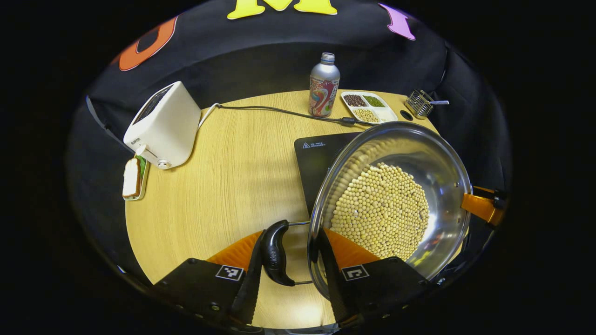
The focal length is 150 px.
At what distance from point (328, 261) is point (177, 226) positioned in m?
0.254

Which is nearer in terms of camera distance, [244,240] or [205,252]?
[244,240]

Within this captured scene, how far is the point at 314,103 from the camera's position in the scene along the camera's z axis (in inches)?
9.95

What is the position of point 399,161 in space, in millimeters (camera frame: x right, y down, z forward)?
(148, -14, 180)

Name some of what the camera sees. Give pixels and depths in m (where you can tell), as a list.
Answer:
- black cable [279, 110]
- metal bottle [324, 86]: 0.205 m
- small plate [144, 180]
- black induction cooktop [316, 163]
- wire basket [419, 103]
- round wooden table [233, 186]: 0.219 m

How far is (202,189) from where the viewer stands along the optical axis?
0.215m

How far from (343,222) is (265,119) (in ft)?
0.839

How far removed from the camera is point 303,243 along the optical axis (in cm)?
18.5

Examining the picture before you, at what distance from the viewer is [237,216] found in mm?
198

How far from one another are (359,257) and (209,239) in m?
0.211

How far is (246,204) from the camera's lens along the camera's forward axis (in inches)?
8.16

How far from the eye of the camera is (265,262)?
0.336ft

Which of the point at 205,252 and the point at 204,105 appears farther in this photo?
the point at 204,105

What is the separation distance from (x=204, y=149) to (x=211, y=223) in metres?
0.162

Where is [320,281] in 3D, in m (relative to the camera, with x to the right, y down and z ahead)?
(0.019, 0.109, 0.094)

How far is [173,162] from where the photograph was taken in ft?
0.671

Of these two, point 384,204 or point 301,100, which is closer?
point 384,204

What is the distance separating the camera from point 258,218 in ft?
0.650
